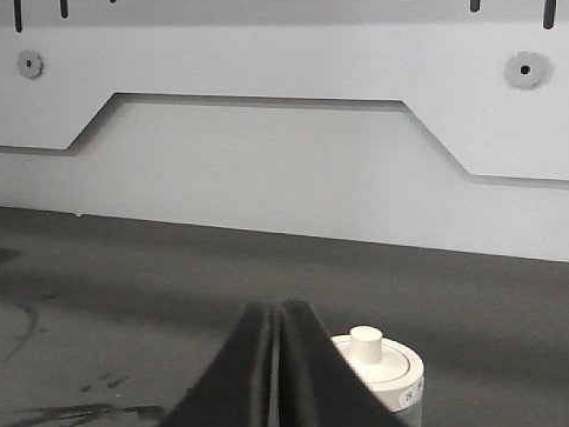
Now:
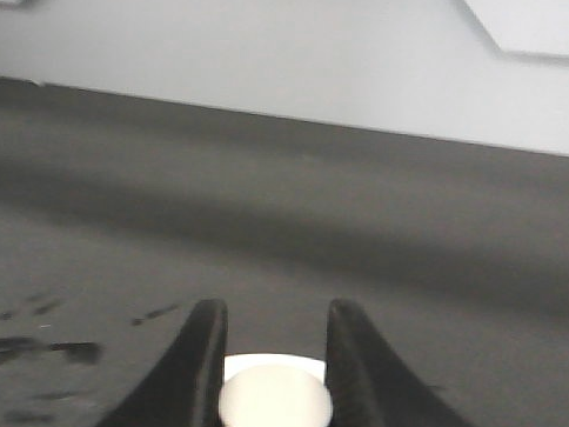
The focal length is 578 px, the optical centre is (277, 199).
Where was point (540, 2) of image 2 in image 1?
[496, 135]
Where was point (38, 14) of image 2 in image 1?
[81, 158]
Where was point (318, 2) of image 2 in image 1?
[317, 141]
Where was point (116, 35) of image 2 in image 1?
[148, 173]
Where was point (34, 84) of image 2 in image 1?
[75, 215]
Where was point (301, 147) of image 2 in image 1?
[309, 258]
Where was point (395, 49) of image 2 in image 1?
[383, 176]
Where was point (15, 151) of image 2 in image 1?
[68, 269]
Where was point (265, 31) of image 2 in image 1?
[274, 164]
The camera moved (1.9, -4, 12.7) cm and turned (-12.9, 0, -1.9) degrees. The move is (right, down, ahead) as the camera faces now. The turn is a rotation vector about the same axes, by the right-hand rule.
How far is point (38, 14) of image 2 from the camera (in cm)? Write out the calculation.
In image 1: (81, 158)
Lens distortion: small
Without the rotation = (81, 158) rotated by (12.9, 0, 1.9) degrees = (76, 16)
Parallax in x = 76 - 38 = 38 px
Pixels from centre = 76 - 277 = -201 px
Depth = (focal length · move right - pixels from centre · move ahead) / parallax = (578 · 1.9 - (-201) · 12.7) / 38 = (1098.2 - (-2552.7)) / 38 = 3650.9 / 38 = 96.1 cm
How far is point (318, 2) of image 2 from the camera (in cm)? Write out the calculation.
In image 1: (317, 141)
Lens distortion: small
Without the rotation = (317, 141) rotated by (12.9, 0, 1.9) degrees = (323, 6)
Parallax in x = 323 - 318 = 5 px, too small to triangulate
Depth by eye ≈ 79.1 cm
